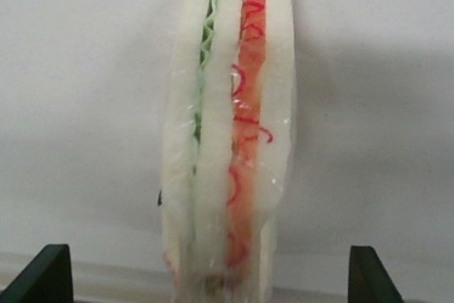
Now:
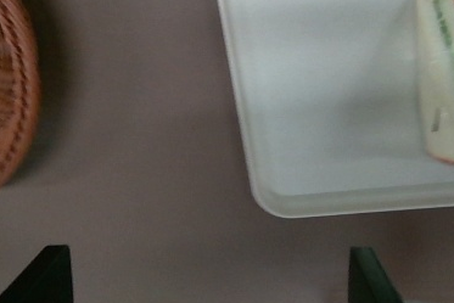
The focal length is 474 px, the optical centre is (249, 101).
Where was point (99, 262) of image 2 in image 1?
out of view
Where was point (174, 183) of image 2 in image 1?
out of view
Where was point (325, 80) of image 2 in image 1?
[41, 81]
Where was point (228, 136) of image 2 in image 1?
out of view
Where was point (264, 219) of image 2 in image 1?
out of view
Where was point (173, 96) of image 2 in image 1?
out of view
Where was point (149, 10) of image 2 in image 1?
out of view
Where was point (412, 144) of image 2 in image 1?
[162, 211]
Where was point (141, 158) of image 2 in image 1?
out of view
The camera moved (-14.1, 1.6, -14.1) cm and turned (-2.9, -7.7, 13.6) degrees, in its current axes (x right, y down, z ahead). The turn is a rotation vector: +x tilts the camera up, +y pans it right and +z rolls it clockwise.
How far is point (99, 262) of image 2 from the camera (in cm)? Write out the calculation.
In image 1: out of view, so can't triangulate
Estimated depth ≈ 50.3 cm
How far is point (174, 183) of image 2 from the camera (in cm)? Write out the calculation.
In image 1: out of view, so can't triangulate
Estimated depth ≈ 45.5 cm
